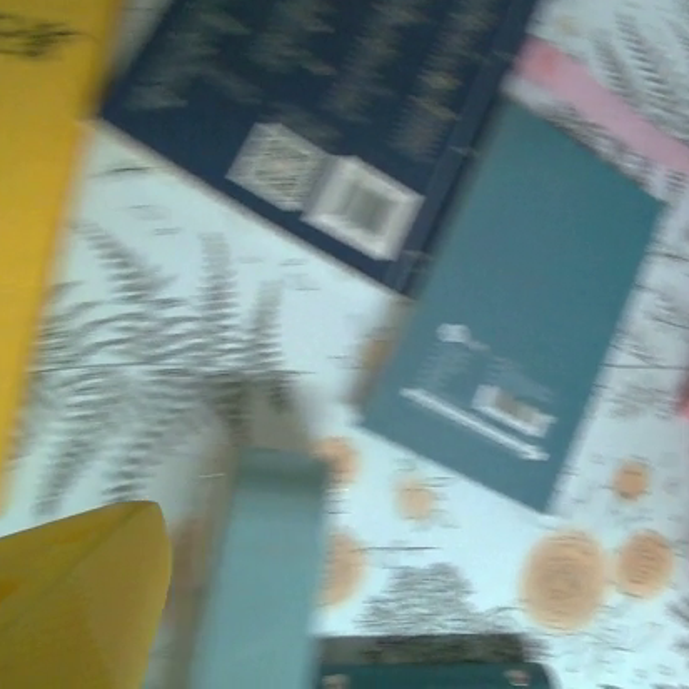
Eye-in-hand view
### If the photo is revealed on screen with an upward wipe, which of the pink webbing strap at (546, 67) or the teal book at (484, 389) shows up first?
The teal book

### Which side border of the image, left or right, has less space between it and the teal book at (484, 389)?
Right

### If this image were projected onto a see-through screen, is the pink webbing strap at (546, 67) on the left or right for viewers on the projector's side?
Right

